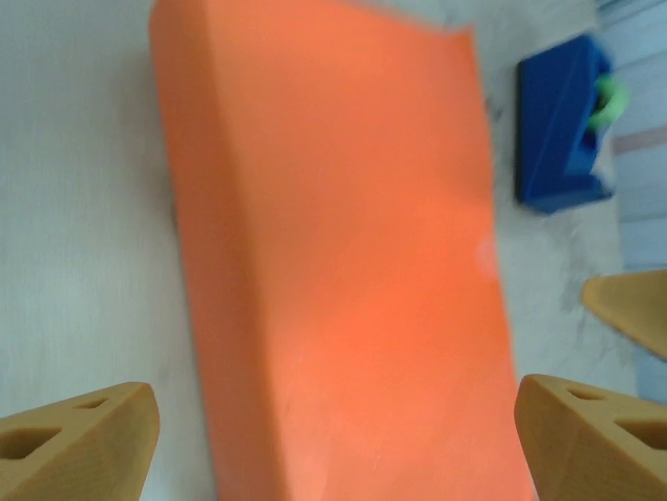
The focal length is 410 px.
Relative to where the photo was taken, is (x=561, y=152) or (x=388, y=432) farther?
(x=561, y=152)

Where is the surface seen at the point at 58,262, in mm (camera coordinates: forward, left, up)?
(157, 106, -6)

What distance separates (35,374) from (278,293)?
9.8 centimetres

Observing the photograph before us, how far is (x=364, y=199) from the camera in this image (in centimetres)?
16.5

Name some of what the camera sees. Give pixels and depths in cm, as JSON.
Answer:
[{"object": "blue tape dispenser", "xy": [563, 136], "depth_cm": 36.0}, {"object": "paper", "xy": [334, 261], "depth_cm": 15.4}]

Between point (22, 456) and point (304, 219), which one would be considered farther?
point (304, 219)

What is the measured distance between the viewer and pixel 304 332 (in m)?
0.14

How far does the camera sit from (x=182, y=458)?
181 millimetres

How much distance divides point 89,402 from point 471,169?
0.19 m

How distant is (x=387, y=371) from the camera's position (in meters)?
0.17

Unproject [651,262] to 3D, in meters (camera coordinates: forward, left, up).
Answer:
(0.604, -0.485, -0.022)

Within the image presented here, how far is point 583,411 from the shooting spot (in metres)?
0.07

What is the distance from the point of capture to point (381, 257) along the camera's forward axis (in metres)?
0.17

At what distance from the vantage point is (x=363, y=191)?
0.17m

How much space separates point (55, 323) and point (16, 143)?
0.228 feet

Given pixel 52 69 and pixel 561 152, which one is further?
pixel 561 152

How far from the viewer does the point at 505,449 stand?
0.685 ft

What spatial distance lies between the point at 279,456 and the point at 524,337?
314mm
